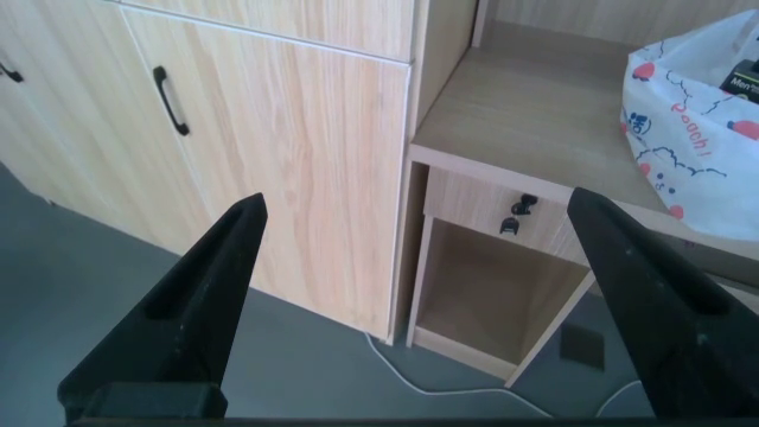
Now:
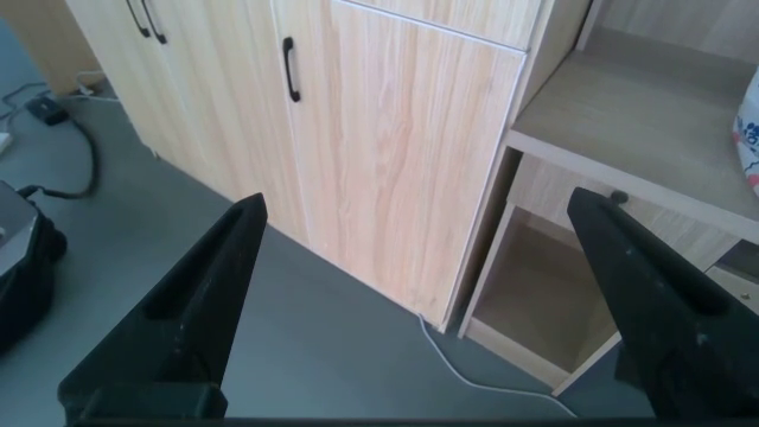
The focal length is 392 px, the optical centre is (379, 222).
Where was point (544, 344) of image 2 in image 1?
[490, 341]
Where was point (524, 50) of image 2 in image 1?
[408, 62]
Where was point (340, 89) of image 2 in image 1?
[229, 117]
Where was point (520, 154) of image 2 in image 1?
[426, 168]
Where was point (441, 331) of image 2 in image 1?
[389, 344]
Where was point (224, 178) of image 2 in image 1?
[131, 219]
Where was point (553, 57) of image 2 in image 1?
[445, 61]
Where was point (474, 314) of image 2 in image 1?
[418, 324]
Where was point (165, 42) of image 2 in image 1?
[21, 79]
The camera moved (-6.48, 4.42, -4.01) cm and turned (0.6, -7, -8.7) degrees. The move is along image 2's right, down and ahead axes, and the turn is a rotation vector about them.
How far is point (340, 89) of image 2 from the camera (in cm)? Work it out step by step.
In image 1: (229, 117)
Lens distortion: small
Without the rotation = (229, 117) rotated by (-0.6, 7, 8.7) degrees = (298, 108)
Disparity in x = 298 - 340 = -42 px
Pixels from centre = 298 - 379 = -81 px
Depth = (focal length · move right - pixels from centre · move ahead) / disparity = (392 · (-6.48) - (-81) · (-4.01)) / (-42) = (-2540.16 - 324.81) / (-42) = -2864.97 / (-42) = 68.2 cm
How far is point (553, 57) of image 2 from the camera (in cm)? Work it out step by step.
In image 1: (445, 61)
Lens distortion: small
Without the rotation = (445, 61) rotated by (-0.6, 7, 8.7) degrees = (519, 76)
Disparity in x = 519 - 553 = -34 px
Pixels from centre = 519 - 379 = 140 px
Depth = (focal length · move right - pixels from centre · move ahead) / disparity = (392 · (-6.48) - 140 · (-4.01)) / (-34) = (-2540.16 - (-561.4)) / (-34) = -1978.76 / (-34) = 58.2 cm
